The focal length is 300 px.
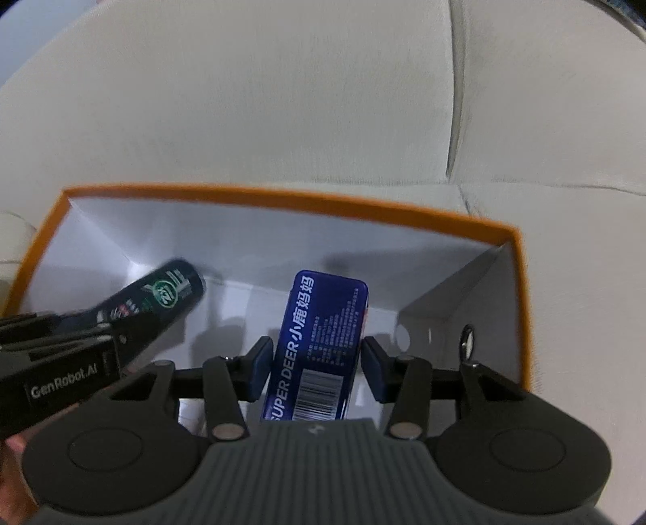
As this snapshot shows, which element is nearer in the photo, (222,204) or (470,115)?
(222,204)

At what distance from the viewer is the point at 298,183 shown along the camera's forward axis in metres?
0.347

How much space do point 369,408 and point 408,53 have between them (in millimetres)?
322

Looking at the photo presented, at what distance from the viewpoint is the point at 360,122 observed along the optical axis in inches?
11.49

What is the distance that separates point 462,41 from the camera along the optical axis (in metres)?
0.219

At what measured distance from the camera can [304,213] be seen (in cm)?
14.5

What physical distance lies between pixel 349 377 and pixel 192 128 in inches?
12.50

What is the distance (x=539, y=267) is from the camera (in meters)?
0.237

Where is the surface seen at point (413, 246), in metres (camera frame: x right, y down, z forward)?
(0.047, -0.012, 0.147)

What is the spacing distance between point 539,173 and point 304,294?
36.5 cm

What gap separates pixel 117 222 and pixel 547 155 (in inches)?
18.83

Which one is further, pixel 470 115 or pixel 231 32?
pixel 470 115

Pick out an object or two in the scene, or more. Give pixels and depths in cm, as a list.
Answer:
- blue tin (323, 339): 12.8 cm

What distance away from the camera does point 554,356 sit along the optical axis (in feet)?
0.635

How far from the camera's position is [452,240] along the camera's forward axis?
133 mm

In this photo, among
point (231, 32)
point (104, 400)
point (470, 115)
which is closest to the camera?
point (104, 400)

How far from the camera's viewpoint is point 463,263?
5.76 inches

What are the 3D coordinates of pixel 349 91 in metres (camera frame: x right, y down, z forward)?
(0.030, -0.183, 0.268)
